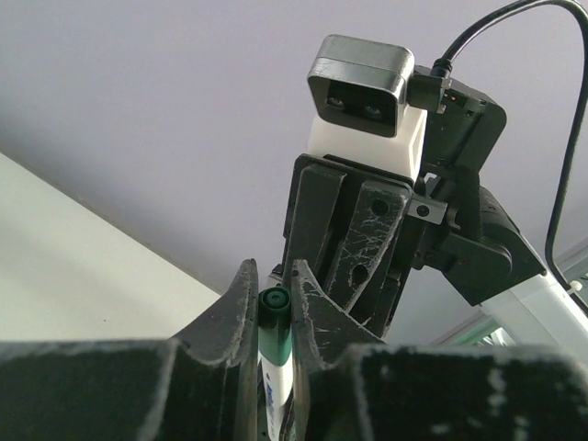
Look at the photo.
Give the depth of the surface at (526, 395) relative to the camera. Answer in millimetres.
32 mm
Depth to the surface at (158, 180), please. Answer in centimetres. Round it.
68 cm
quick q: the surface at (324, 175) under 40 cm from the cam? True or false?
true
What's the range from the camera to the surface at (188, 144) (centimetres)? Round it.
64 cm
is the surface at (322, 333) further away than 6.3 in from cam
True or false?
false
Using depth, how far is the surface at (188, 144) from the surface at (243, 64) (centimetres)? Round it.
16 cm
